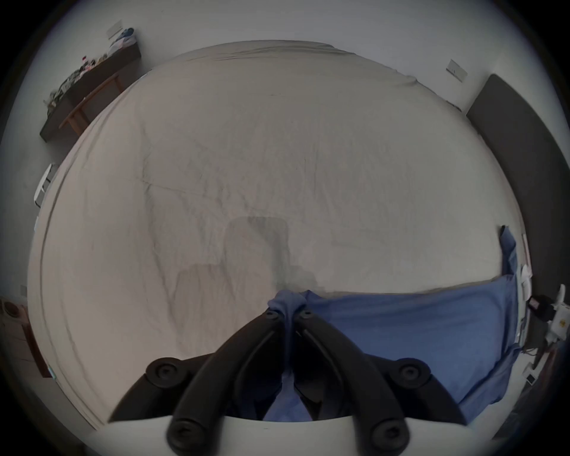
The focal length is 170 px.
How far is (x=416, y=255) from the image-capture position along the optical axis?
155 millimetres

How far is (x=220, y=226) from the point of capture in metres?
0.143

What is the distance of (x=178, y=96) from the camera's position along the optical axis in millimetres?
229

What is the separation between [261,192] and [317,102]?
223mm

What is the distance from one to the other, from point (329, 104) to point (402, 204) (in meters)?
0.218

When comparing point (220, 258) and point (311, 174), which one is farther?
point (311, 174)

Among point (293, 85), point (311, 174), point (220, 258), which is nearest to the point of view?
point (220, 258)

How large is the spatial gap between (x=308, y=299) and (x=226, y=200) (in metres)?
0.115

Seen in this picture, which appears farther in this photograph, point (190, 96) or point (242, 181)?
point (190, 96)

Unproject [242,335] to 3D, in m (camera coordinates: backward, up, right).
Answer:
(-0.069, -0.051, -0.020)

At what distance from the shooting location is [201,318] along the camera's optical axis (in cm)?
11.3

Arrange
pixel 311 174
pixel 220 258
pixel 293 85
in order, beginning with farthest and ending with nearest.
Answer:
1. pixel 293 85
2. pixel 311 174
3. pixel 220 258

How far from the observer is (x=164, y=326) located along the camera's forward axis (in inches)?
4.13

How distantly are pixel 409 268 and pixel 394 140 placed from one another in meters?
0.226

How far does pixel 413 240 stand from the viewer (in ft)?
0.531

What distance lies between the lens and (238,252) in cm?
13.7

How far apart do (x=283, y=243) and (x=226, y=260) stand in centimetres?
5.0

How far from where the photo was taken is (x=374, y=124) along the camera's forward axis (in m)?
0.242

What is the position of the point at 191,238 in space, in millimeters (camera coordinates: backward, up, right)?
(-136, -9, -83)

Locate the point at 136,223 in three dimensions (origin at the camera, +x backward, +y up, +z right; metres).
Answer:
(-0.133, 0.006, -0.157)

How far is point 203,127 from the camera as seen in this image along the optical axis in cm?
19.1

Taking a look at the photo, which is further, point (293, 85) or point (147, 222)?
point (293, 85)

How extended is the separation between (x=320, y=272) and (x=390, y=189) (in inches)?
5.67
